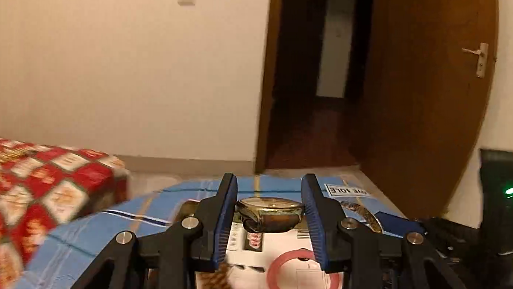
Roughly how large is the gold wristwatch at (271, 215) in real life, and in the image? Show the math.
Physical span ≈ 3.3 cm
Edge pixels: (239, 215), (303, 215)
Span in the image = 303 − 239 = 64 px
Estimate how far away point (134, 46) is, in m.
0.996
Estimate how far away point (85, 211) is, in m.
0.252
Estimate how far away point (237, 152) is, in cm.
134.8
